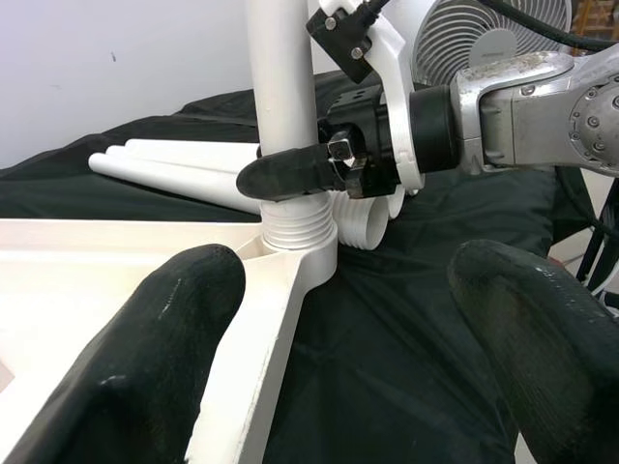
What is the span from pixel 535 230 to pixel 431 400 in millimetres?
184

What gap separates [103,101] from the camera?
61.5 centimetres

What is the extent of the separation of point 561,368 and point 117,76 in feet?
2.359

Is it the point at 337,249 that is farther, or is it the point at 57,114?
the point at 57,114

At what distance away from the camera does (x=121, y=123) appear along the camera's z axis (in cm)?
65.2

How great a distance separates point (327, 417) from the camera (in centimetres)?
20.6

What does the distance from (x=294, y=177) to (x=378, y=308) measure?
105 millimetres

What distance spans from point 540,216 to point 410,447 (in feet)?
0.789

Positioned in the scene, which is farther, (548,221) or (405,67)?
(548,221)

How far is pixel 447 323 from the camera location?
0.800 ft

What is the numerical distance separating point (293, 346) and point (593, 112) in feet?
0.662

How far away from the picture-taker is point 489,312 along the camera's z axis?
8.4cm

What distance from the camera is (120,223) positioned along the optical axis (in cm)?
31.1

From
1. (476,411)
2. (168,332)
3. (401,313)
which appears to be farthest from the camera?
(401,313)

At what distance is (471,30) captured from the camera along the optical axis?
2.046 ft

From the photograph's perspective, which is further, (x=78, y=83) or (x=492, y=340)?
(x=78, y=83)

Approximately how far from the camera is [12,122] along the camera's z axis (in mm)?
513

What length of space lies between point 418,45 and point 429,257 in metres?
0.479

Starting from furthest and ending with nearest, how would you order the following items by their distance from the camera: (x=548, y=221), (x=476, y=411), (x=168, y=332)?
(x=548, y=221)
(x=476, y=411)
(x=168, y=332)

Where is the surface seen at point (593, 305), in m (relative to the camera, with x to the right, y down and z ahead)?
(0.047, 0.013, 0.065)

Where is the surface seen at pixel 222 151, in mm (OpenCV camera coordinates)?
(-106, -92, 459)

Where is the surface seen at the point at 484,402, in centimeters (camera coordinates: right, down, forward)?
(8.8, 9.0, 20.2)

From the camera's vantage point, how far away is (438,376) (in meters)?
0.219
